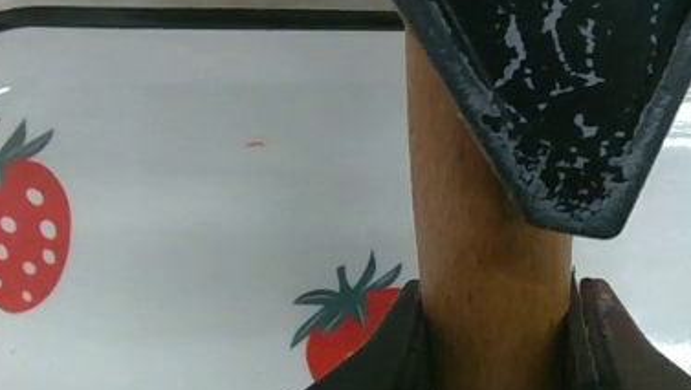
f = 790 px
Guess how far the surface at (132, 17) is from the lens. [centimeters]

The surface at (132, 17) sits about 28.8 centimeters away.

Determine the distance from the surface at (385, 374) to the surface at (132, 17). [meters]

They're about 0.219 meters apart.

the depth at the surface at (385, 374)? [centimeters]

The surface at (385, 374) sits about 10.0 centimeters away.

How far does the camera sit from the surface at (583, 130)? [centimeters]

8.2 centimeters, roughly.

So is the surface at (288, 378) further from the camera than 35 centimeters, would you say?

No.

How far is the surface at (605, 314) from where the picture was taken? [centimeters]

The camera is 12.3 centimeters from the surface at (605, 314).

